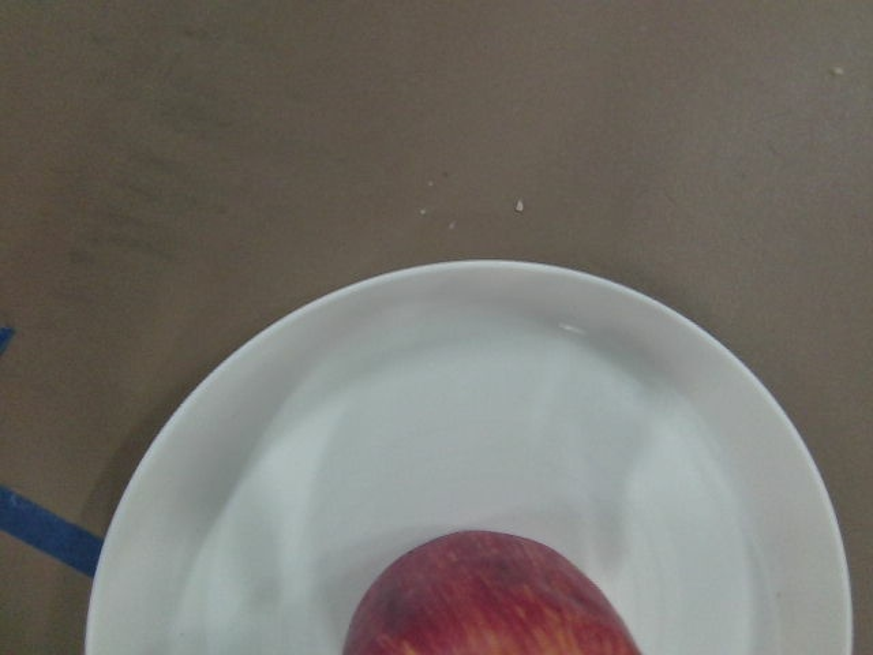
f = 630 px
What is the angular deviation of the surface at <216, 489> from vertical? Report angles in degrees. 68
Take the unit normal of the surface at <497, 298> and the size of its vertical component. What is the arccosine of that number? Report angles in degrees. 31
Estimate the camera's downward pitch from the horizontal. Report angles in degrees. 85
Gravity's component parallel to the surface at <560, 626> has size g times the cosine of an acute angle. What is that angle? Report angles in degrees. 35
